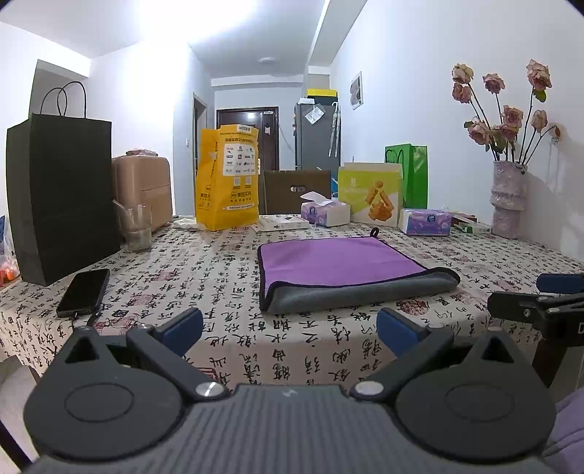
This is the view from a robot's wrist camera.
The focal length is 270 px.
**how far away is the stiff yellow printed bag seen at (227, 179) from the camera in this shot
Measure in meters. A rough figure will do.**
around 0.74 meters

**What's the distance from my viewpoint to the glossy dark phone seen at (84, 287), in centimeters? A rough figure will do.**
around 34 centimeters

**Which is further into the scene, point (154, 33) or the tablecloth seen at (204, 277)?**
point (154, 33)

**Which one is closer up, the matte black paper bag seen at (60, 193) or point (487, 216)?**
the matte black paper bag seen at (60, 193)

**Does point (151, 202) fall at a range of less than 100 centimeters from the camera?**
yes

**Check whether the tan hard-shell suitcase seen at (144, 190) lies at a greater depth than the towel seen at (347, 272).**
yes

